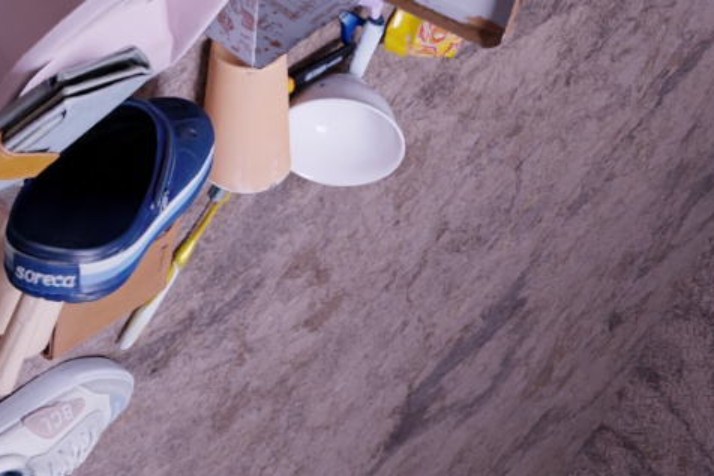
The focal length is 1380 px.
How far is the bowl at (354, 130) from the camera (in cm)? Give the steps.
Opposite edges: (289, 134), (404, 134)
True span across the view ≈ 10.2 cm
Span in the image = 404 - 289 = 115 px
Depth = focal length · true span / span in the image = 1380 · 10.2 / 115 = 122.4 cm
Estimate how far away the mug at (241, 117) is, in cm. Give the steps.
Opposite edges: (229, 53), (229, 192)
True span across the view ≈ 11.2 cm
Span in the image = 192 - 53 = 139 px
Depth = focal length · true span / span in the image = 1380 · 11.2 / 139 = 111.2 cm
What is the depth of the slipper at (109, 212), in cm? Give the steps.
Opposite edges: (187, 99), (24, 294)
True span across the view ≈ 16.9 cm
Span in the image = √((187 - 24)² + (294 - 99)²) = 254 px
Depth = focal length · true span / span in the image = 1380 · 16.9 / 254 = 91.8 cm
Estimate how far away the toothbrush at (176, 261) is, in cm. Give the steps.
Opposite edges: (224, 189), (120, 349)
True span across the view ≈ 16.9 cm
Span in the image = √((224 - 120)² + (349 - 189)²) = 191 px
Depth = focal length · true span / span in the image = 1380 · 16.9 / 191 = 122.1 cm
